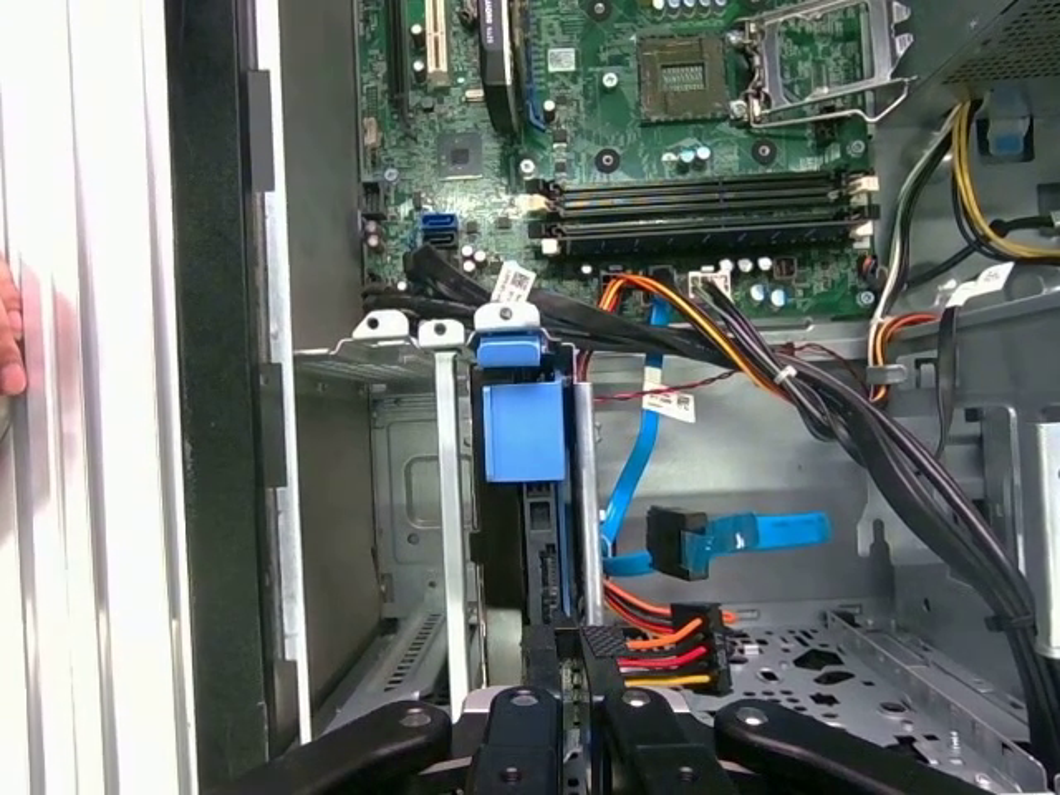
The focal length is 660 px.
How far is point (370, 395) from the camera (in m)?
0.329
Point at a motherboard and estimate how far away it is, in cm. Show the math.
Position in the image: (572, 139)
Edge pixels: (361, 158), (870, 158)
Apparent size = 870 - 361 = 509 px
Physical size ≈ 24.3 cm
Distance from the camera = focal length · physical size / apparent size = 660 · 24.3 / 509 = 31.5 cm
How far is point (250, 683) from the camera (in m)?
0.161
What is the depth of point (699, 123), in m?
0.314
